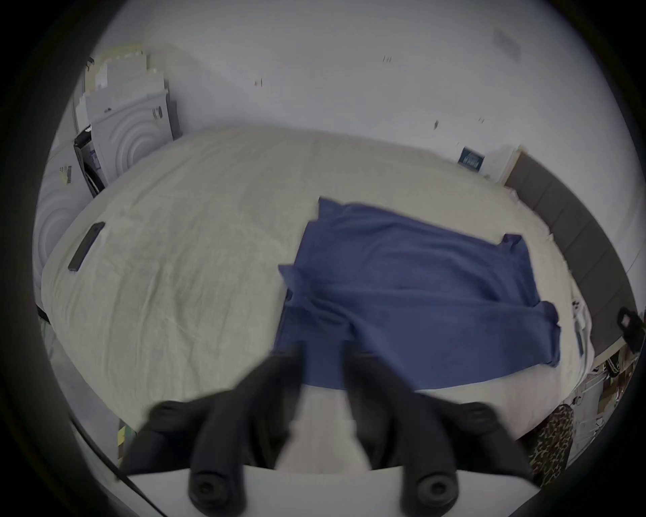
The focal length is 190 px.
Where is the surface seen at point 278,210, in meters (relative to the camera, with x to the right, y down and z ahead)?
(-0.083, -0.089, 0.338)

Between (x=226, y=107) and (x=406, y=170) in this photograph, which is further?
(x=226, y=107)

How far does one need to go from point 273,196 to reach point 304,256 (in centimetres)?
17.5

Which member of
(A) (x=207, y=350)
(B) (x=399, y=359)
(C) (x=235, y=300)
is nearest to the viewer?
(A) (x=207, y=350)

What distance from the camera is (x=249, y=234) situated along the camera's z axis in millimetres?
296

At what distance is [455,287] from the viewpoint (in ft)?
0.898

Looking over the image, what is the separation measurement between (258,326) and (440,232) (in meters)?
0.387

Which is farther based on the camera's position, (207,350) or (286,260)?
(286,260)

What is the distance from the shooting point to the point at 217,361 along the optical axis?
17.4 centimetres

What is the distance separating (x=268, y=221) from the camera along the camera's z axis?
319 millimetres

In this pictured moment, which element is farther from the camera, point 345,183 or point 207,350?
point 345,183

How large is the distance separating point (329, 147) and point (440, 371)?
699 millimetres

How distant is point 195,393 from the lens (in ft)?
0.472

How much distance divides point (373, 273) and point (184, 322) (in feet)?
0.893

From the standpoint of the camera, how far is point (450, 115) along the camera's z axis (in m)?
0.689

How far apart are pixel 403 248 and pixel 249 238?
0.260 meters

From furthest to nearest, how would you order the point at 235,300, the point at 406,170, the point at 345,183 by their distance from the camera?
the point at 406,170 → the point at 345,183 → the point at 235,300

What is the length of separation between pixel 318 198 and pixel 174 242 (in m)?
0.291

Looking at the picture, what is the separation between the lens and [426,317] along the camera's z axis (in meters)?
0.238

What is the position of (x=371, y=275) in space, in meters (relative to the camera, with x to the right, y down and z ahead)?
(0.070, 0.024, 0.272)

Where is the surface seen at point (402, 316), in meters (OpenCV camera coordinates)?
(0.108, 0.078, 0.237)

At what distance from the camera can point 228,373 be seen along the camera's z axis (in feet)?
0.551

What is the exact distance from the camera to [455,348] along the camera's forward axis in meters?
0.209
